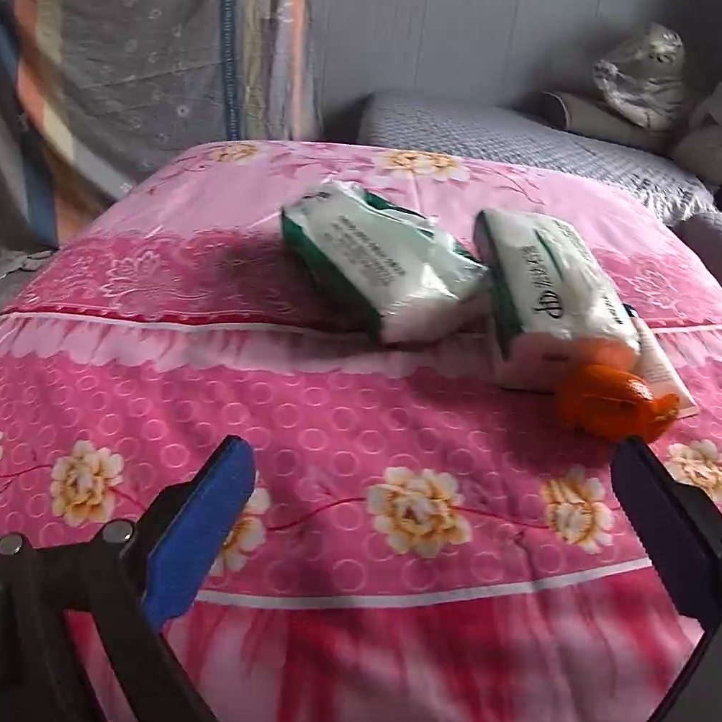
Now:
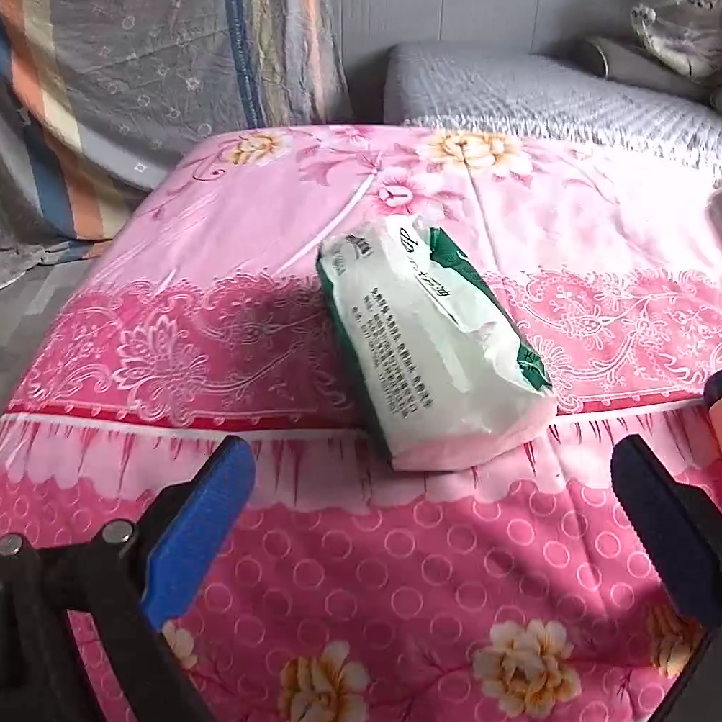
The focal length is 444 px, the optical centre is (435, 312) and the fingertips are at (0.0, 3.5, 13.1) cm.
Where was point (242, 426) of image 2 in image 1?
[201, 321]
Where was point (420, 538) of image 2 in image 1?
[333, 395]
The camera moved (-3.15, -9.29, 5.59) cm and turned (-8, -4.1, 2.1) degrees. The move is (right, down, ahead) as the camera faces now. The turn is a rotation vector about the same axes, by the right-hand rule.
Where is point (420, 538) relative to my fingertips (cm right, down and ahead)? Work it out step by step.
Match in image 1: (333, 395)
Lens distortion: too large to triangulate
Depth ≈ 19.0 cm
Right of the camera ≈ -0.7 cm
Down from the camera ≈ 10.7 cm
From the fingertips = (right, down, depth) - fingertips = (-0.7, 10.7, 19.0) - (0.0, 3.5, 13.1) = (-0.7, 7.2, 5.9) cm
Between the fingers? no
